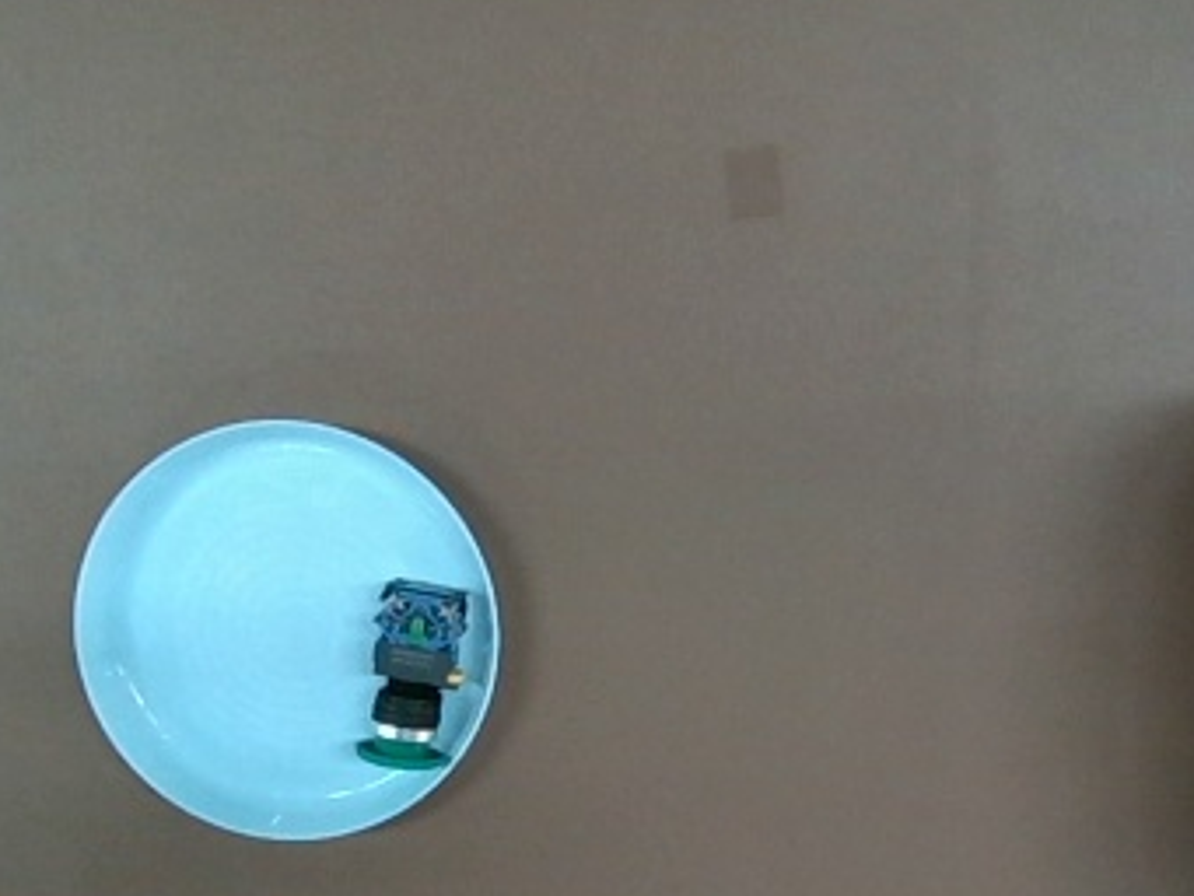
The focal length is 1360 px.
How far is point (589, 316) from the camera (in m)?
0.58
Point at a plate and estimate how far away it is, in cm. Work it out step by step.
Position in the image: (236, 565)
Endpoints: (75, 630), (498, 630)
Size in the image = 498 - 75 = 423 px
True size ~ 18.4 cm
Depth = focal length * true size / size in the image = 1360 * 18.4 / 423 = 59.2 cm
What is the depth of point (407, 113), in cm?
57.1
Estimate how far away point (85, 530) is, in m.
0.60
